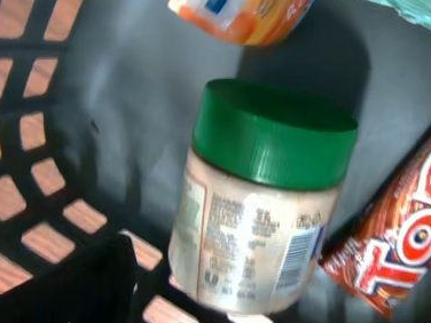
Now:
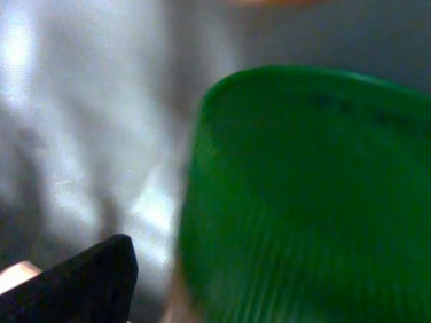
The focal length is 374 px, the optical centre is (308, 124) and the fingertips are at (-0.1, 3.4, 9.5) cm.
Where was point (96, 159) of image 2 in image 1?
[132, 141]
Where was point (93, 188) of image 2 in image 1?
[128, 159]
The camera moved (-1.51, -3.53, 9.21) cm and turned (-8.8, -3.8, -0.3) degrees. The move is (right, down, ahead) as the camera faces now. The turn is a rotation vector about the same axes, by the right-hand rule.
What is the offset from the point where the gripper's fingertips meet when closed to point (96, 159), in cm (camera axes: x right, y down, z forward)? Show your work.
In image 1: (132, 141)
Lens distortion: small
Without the rotation = (132, 141) rotated by (8.8, 3.8, 0.3) degrees = (161, 83)
Disparity in y = 83 - 159 = -76 px
Pixels from centre = 83 - 124 = -41 px
Depth = (focal length * move down - pixels from centre * move ahead) / disparity = (374 * (-3.53) - (-41) * 9.21) / (-76) = (-1320.22 - (-377.61)) / (-76) = -942.61 / (-76) = 12.4 cm
Right of the camera = (x - centre x) * depth / focal length = (96 - 308) * 12.4 / 374 = -7.0 cm
Down from the camera = (y - centre y) * depth / focal length = (159 - 124) * 12.4 / 374 = 1.2 cm
Offset = (right, down, depth) - fingertips = (-7.0, 1.2, 12.4) - (-0.1, 3.4, 9.5) = (-6.9, -2.2, 2.9) cm
Between the fingers? no
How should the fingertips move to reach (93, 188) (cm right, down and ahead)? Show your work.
In image 1: (128, 159)
Lens distortion: small
Without the rotation = (128, 159) rotated by (8.8, 3.8, 0.3) degrees = (158, 100)
Disparity in y = 100 - 188 = -88 px
Pixels from centre = 100 - 124 = -24 px
Depth = (focal length * move down - pixels from centre * move ahead) / disparity = (374 * (-3.53) - (-24) * 9.21) / (-88) = (-1320.22 - (-221.04)) / (-88) = -1099.18 / (-88) = 12.5 cm
Right of the camera = (x - centre x) * depth / focal length = (93 - 308) * 12.5 / 374 = -7.2 cm
Down from the camera = (y - centre y) * depth / focal length = (188 - 124) * 12.5 / 374 = 2.1 cm
Offset = (right, down, depth) - fingertips = (-7.2, 2.1, 12.5) - (-0.1, 3.4, 9.5) = (-7.1, -1.3, 3.0) cm
Between the fingers? no
